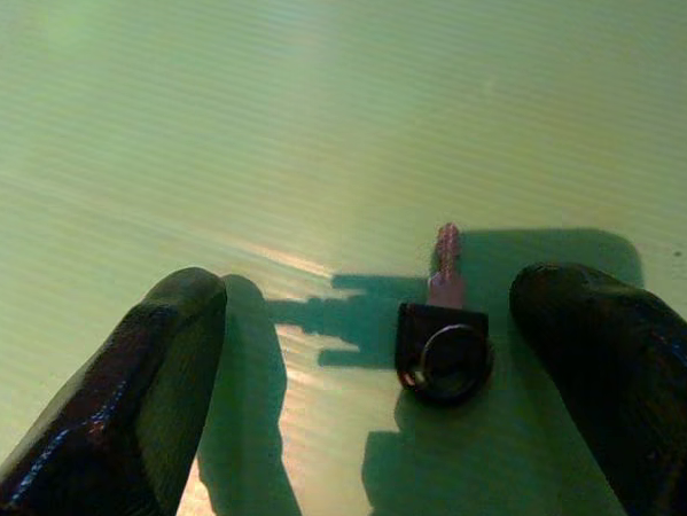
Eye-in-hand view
Which is the more distant of the point at column 603, row 288 and the point at column 569, row 171? Reply in plain English.
That's the point at column 569, row 171.
Say how much deeper the point at column 218, row 187 sits than the point at column 192, row 341. Reply in plain English.
by 4.5 centimetres
In this photo, does the point at column 37, row 110 lie less than 6 centimetres from the point the shot was taken from?
No.
how far the point at column 603, row 288 from the point at column 37, row 110
Reply in plain English.
It comes to 15.4 centimetres.
Give me the range from the camera to the point at column 31, row 290. Reply in plain English.
I'd estimate 11.7 centimetres.
What's the distance to the point at column 609, row 122 from the camera position? Reply in plain English.
Estimated at 11.9 centimetres.
